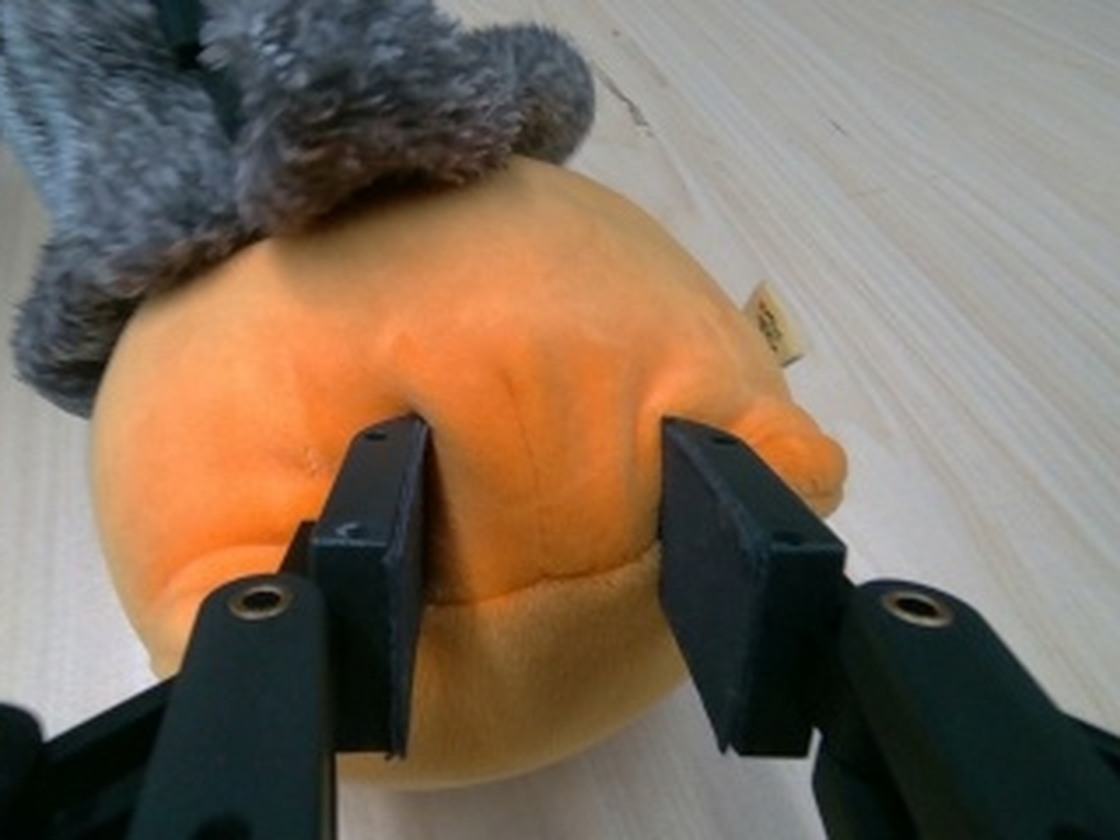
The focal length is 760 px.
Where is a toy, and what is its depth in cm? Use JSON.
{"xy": [334, 260], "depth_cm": 9.7}
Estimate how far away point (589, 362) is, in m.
0.093
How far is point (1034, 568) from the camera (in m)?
0.193
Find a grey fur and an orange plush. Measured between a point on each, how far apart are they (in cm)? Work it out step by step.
Grey fur: pixel (386, 96), depth ≈ 9.1 cm
Orange plush: pixel (495, 306), depth ≈ 9.2 cm
Offset in the image plane ≈ 2.8 cm
Depth offset = 9.2 − 9.1 = 0.1 cm
Straight-line distance = √(offset in the image plane² + depth offset²) = √(2.8² + 0.1²) = 2.8 cm
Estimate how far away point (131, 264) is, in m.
0.104
